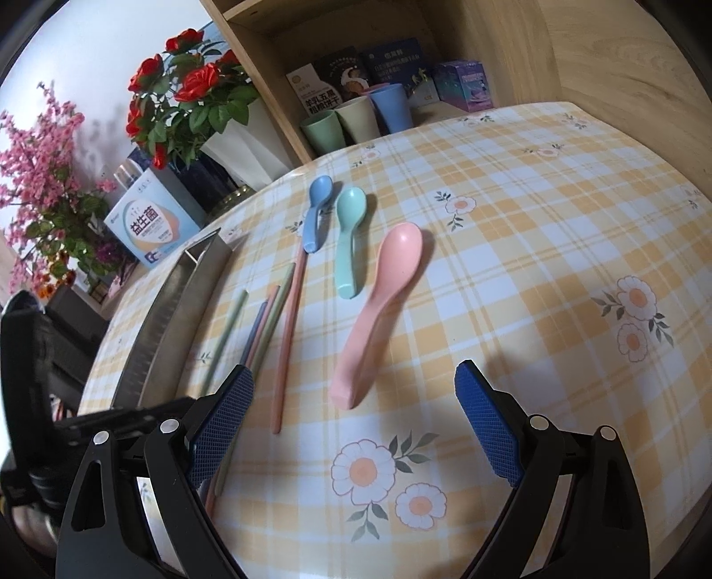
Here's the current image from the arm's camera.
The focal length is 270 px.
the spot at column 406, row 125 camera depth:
0.470 meters
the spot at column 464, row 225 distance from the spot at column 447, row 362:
0.127 meters
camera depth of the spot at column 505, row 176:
0.238 meters
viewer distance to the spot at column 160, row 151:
0.381 meters
